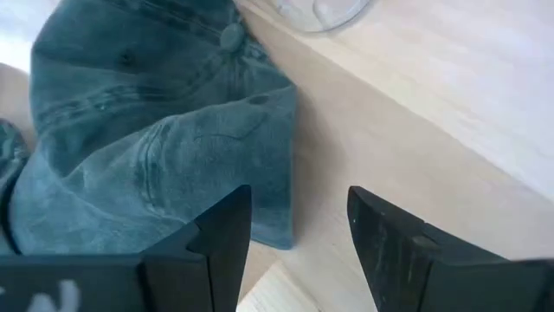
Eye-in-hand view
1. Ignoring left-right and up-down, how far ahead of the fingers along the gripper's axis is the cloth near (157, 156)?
Roughly 0.8 inches.
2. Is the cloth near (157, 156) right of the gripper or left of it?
Left.
